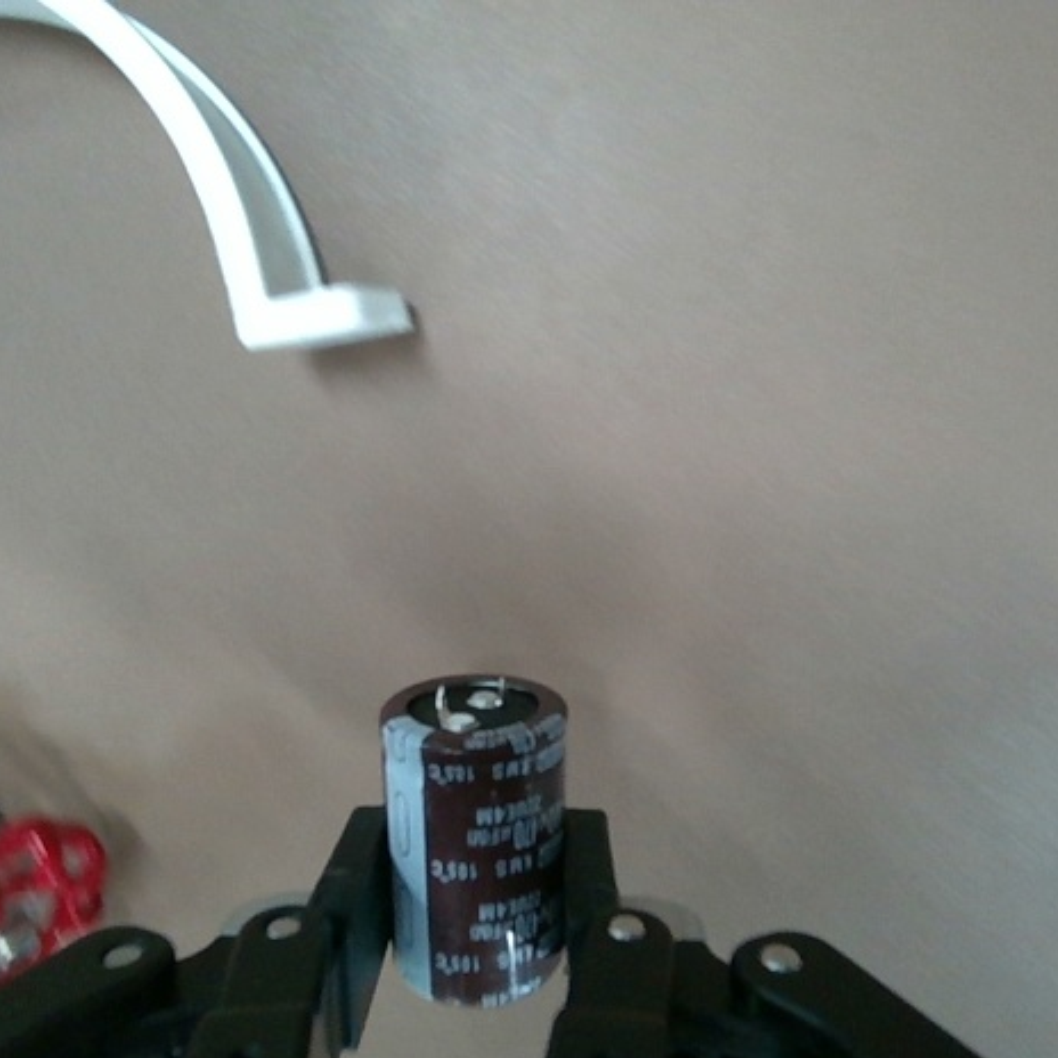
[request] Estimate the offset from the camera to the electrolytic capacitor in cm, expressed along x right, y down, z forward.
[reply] (-0.8, 4.2, 13.3)
